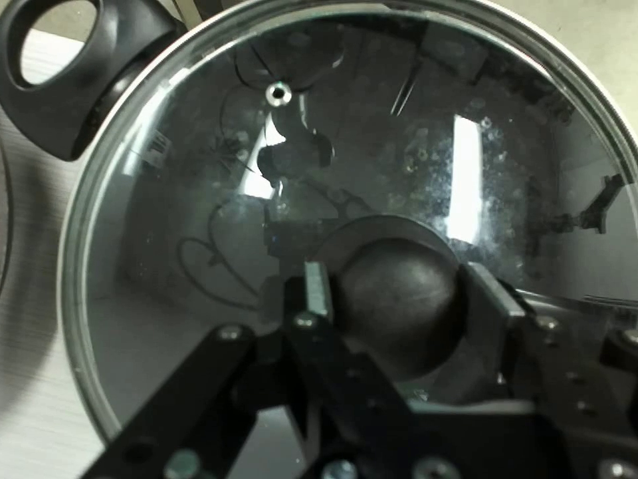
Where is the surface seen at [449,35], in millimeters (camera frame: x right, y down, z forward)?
(55, -87, 210)

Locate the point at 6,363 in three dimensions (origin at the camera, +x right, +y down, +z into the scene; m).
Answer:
(-0.204, 0.081, 0.313)

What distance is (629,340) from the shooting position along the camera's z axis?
0.12 metres

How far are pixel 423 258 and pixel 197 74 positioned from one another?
124 millimetres

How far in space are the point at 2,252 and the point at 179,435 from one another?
0.22 meters

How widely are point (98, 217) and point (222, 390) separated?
0.14 metres

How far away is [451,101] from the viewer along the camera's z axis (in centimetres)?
21.3

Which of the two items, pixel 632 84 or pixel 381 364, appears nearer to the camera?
pixel 381 364

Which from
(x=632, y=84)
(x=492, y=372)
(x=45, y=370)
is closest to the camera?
(x=492, y=372)

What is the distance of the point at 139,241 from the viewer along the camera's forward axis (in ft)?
0.70

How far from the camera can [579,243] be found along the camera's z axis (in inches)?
8.77

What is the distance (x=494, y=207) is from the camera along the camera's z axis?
0.22 metres

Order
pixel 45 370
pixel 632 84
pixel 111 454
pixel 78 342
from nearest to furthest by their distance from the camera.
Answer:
pixel 111 454, pixel 78 342, pixel 45 370, pixel 632 84

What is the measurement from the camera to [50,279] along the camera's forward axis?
1.030 ft

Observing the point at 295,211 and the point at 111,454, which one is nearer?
the point at 111,454

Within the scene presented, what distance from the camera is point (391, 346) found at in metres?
0.15

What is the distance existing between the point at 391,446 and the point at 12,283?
1.040 feet

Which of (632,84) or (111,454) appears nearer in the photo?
(111,454)

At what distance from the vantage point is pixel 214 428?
0.10 m

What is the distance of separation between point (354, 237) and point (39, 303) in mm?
244

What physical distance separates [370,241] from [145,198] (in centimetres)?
10.6

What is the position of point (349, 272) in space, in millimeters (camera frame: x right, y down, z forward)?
(10, 11, 161)

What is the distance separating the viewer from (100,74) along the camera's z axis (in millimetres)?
215
